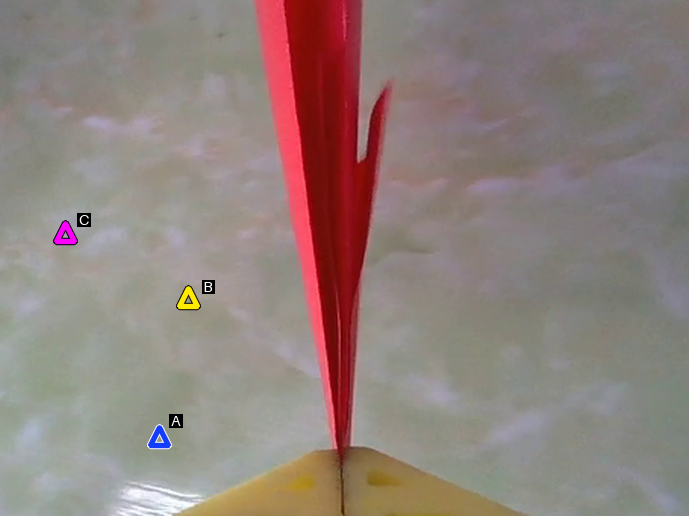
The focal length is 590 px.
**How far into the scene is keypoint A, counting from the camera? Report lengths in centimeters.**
24.7

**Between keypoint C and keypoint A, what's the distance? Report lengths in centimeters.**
10.2

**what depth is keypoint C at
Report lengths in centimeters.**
26.6

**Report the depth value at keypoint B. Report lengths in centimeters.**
24.9

